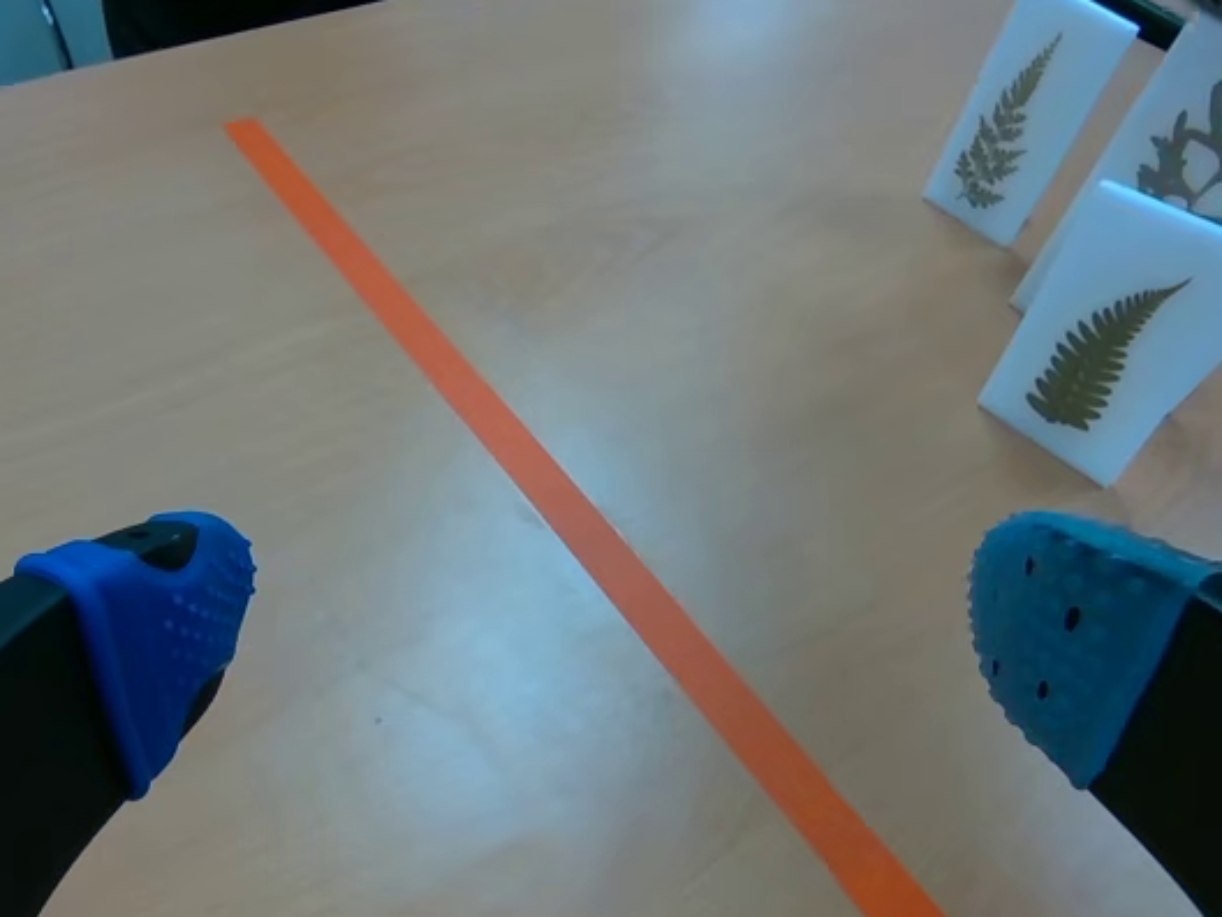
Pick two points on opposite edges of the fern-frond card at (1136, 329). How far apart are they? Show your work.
Physical size: about 10.4 cm
Edge pixels: (1067, 462), (1195, 219)
Apparent size = sqrt((1195 - 1067)^2 + (462 - 219)^2) = 275 px
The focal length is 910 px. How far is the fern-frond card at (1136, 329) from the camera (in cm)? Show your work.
Distance from the camera = focal length * physical size / apparent size = 910 * 10.4 / 275 = 34.4 cm
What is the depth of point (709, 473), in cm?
35.7
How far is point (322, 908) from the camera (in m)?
0.255
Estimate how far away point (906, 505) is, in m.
0.354
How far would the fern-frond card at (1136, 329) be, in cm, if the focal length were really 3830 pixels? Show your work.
Distance from the camera = focal length * physical size / apparent size = 3830 * 10.4 / 275 = 144.8 cm
